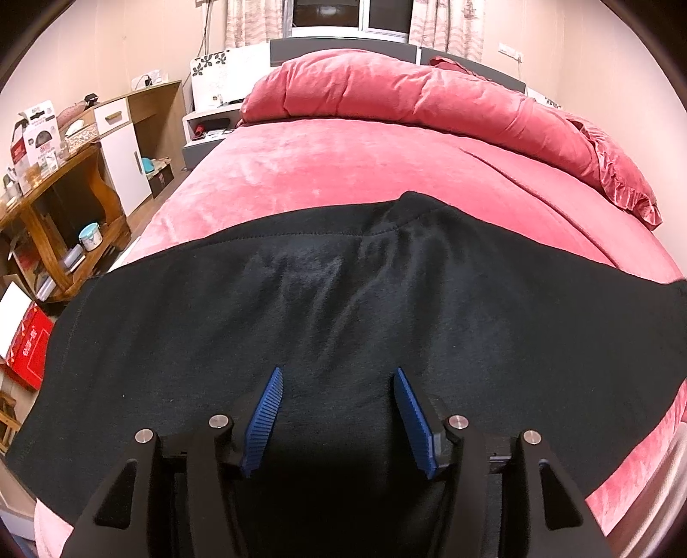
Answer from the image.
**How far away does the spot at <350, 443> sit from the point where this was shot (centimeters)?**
~10.2 centimeters.

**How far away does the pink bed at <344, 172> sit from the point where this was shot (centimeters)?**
~30.4 centimeters.

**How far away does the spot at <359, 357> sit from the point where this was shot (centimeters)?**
~12.8 centimeters.

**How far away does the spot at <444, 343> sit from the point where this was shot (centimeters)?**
~13.1 centimeters.

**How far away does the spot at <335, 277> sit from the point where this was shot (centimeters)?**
~16.3 centimeters.

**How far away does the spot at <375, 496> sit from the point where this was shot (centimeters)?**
~8.6 centimeters.

